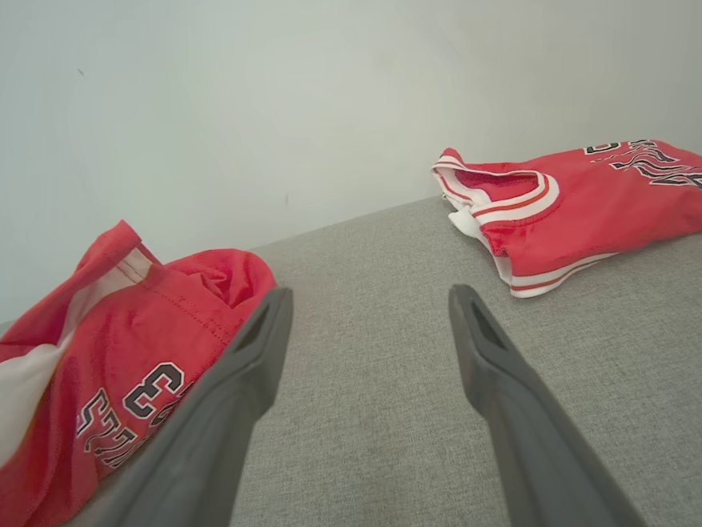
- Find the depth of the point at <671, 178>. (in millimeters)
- Roughly 274 mm from the viewpoint.
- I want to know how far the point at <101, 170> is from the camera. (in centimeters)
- About 60.9 cm.
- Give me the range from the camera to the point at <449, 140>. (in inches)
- Close to 22.8 in.
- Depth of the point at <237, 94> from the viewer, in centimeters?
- Close to 56.2 cm.
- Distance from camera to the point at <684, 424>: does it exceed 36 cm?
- No.
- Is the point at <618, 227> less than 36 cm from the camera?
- Yes.
